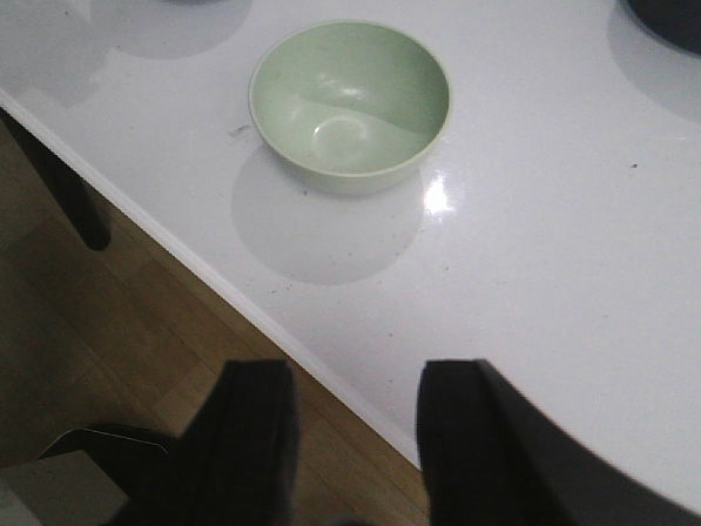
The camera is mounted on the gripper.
Q: Depth reading at the point at (341, 242) (centimeters)? Answer in JSON.
A: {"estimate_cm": 39.5}
Q: Give the depth of the point at (349, 322) relative to the camera. (Unit: centimeters) Answer in JSON.
A: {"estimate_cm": 37.0}
Q: Distance from the point at (390, 480) to the point at (668, 127) (centimeters)? Answer in JSON.
A: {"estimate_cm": 79.6}
